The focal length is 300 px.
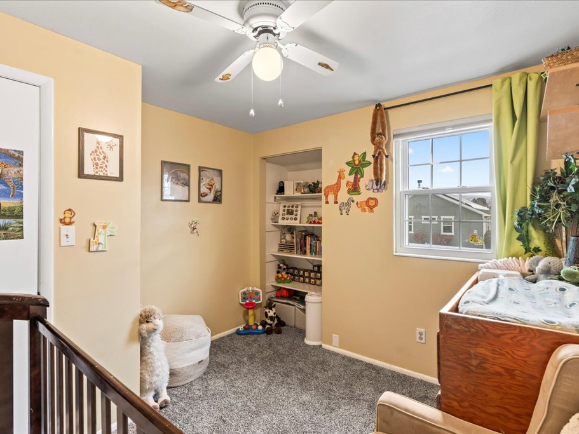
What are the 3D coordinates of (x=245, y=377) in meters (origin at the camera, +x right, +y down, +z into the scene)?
(-0.37, 1.35, 2.50)

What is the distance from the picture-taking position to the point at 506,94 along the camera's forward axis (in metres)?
2.01

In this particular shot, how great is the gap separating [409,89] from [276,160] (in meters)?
1.82

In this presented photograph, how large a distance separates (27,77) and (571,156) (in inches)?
105

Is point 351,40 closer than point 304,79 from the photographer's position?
Yes

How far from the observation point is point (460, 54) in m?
1.84

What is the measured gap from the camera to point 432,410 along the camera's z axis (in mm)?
1145

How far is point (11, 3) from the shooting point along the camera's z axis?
1455mm

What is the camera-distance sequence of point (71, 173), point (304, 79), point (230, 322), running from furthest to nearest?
1. point (230, 322)
2. point (304, 79)
3. point (71, 173)

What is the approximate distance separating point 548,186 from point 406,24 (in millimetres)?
1249

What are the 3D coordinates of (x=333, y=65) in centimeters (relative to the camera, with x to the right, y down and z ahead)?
(24, -80, 155)

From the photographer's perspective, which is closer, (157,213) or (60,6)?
(60,6)

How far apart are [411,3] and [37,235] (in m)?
2.28

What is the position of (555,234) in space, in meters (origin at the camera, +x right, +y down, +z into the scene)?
(1.70, 0.11, 1.86)

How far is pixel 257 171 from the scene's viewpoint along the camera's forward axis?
373cm

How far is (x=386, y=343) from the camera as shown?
2644 millimetres

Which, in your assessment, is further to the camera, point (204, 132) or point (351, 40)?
point (204, 132)

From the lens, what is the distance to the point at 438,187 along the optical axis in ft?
8.26

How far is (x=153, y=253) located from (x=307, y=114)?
2.03 m

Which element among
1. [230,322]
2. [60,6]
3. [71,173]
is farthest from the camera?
[230,322]

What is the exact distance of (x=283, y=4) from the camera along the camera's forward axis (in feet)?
4.44

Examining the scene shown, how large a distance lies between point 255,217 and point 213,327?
1.36 metres

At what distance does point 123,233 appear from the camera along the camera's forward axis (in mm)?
1965
